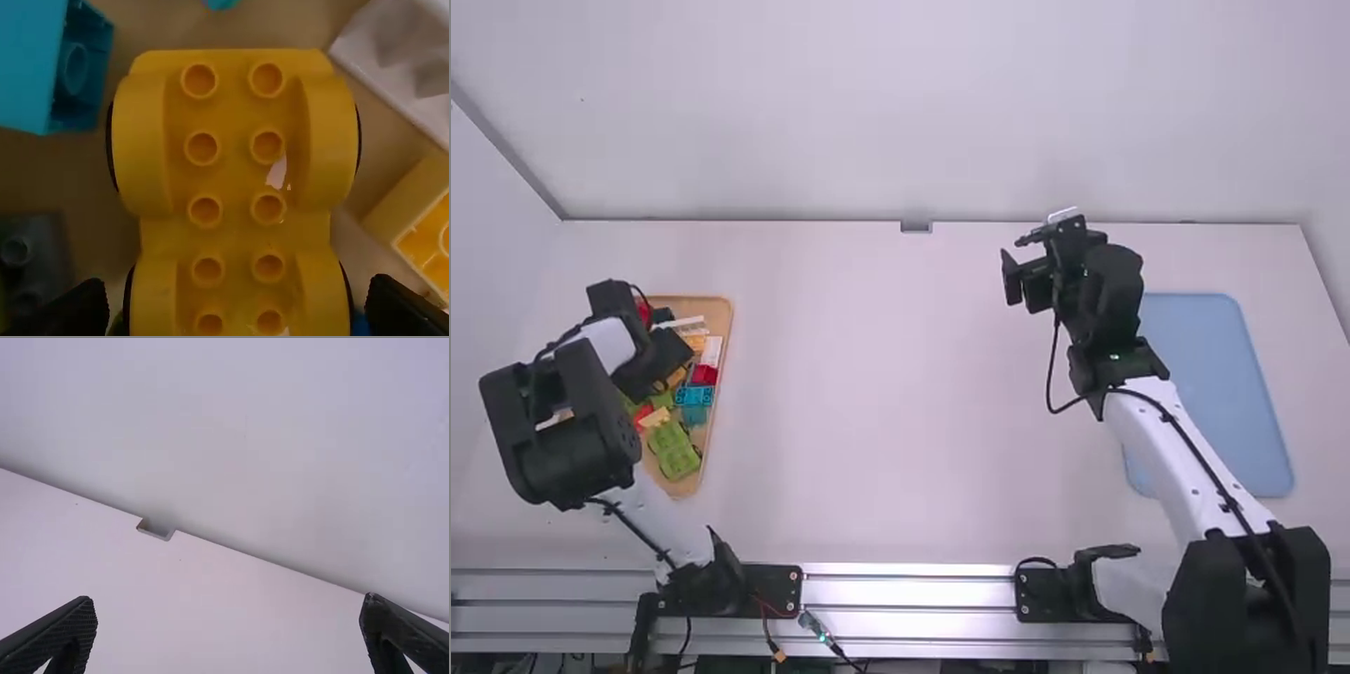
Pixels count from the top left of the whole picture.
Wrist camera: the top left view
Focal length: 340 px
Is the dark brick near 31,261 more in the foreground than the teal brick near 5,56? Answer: no
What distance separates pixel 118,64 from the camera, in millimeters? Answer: Pixel 118,64 sits about 104 mm away.
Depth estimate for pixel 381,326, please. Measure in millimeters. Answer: Its depth is about 84 mm.
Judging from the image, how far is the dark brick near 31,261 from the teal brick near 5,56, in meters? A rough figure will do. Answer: approx 0.06 m
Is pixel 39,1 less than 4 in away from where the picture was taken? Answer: yes
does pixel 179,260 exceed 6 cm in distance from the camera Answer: yes
